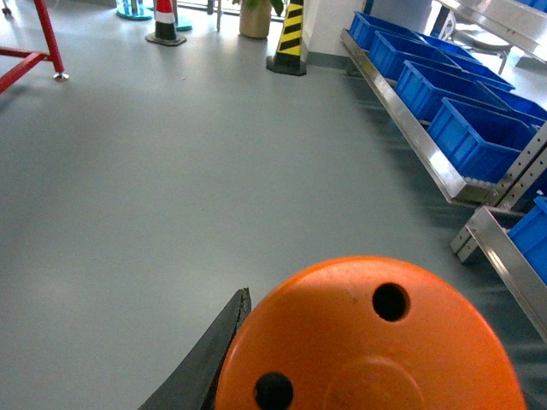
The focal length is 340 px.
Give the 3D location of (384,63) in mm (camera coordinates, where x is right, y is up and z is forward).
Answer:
(636, 914, 2082)

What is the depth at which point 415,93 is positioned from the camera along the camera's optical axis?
5.738 feet

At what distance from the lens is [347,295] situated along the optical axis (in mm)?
75

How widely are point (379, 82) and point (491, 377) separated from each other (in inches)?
87.82

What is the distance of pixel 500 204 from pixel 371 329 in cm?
151.0

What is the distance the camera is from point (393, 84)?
202.6cm

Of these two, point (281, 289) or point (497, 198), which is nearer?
point (281, 289)

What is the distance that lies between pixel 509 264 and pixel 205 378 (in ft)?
4.264

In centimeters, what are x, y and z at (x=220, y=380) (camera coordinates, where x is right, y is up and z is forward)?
(-1.3, -3.6, 7.3)

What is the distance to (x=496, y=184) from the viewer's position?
4.815ft

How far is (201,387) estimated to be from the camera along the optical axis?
0.072 meters

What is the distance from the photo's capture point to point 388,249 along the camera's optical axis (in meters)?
1.536

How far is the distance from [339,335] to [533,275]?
1234 mm

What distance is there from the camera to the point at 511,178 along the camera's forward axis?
4.170 ft

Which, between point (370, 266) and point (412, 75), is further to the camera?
point (412, 75)

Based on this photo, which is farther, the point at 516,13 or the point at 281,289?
the point at 516,13

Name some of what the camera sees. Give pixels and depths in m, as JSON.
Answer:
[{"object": "orange cap", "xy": [372, 341], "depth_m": 0.074}]

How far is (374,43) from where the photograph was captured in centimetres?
222.3
